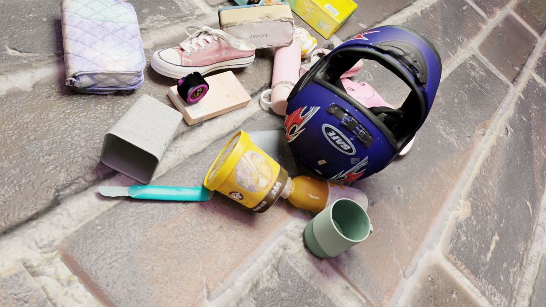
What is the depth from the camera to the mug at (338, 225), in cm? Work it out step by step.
Edges: (308, 249), (365, 211)
Actual size parallel to the image plane: about 12.7 cm
Apparent size = sqrt((365 - 308)^2 + (249 - 211)^2) = 69 px
Focal length: about 390 px
Distance = focal length * actual size / apparent size = 390 * 12.7 / 69 = 71.8 cm
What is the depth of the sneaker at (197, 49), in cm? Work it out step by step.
Edges: (151, 63), (255, 46)
Actual size parallel to the image plane: about 22.1 cm
Apparent size = sqrt((255 - 151)^2 + (63 - 46)^2) = 105 px
Distance = focal length * actual size / apparent size = 390 * 22.1 / 105 = 82.1 cm
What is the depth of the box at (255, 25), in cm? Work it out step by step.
Edges: (219, 28), (293, 23)
Actual size parallel to the image plane: about 17.1 cm
Apparent size = sqrt((293 - 219)^2 + (28 - 23)^2) = 74 px
Distance = focal length * actual size / apparent size = 390 * 17.1 / 74 = 90.1 cm
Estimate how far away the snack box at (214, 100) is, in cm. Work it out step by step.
Edges: (176, 107), (241, 84)
Actual size parallel to the image plane: about 14.3 cm
Apparent size = sqrt((241 - 176)^2 + (107 - 84)^2) = 69 px
Distance = focal length * actual size / apparent size = 390 * 14.3 / 69 = 80.8 cm
